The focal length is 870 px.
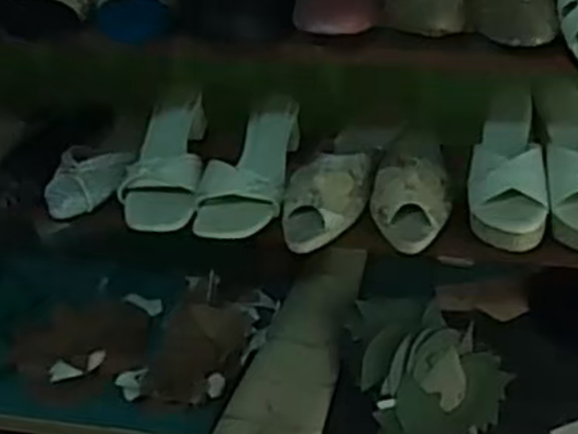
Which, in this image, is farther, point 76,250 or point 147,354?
point 76,250

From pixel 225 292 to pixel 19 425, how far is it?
314 millimetres

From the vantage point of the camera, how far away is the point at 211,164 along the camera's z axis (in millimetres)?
1001

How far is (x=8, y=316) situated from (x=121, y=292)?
0.15 m

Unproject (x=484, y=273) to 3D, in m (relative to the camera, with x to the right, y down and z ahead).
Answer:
(0.271, 0.079, 1.188)

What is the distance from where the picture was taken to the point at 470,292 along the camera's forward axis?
1.18m

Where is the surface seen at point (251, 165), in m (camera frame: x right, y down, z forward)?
(-0.042, -0.058, 0.990)

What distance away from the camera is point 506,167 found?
2.953ft

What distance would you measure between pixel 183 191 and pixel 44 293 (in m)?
0.34

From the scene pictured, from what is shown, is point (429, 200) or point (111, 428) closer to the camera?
point (429, 200)

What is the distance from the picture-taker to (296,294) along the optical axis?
1122mm

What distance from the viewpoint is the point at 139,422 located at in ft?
3.60

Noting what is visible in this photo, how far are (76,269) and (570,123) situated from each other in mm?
699

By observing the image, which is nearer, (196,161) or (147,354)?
(196,161)

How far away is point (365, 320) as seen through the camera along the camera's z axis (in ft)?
3.48

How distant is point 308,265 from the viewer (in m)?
1.16

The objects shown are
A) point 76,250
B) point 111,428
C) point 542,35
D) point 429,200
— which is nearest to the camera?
point 542,35

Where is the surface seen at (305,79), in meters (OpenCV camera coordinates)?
(0.024, -0.193, 1.227)

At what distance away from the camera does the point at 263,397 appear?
40.44 inches

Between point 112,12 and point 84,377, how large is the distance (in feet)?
1.61

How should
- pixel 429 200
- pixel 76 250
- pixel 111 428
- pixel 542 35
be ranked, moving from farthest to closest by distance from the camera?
pixel 76 250
pixel 111 428
pixel 429 200
pixel 542 35

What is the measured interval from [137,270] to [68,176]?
10.31 inches

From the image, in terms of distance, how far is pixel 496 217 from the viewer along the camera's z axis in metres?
0.89
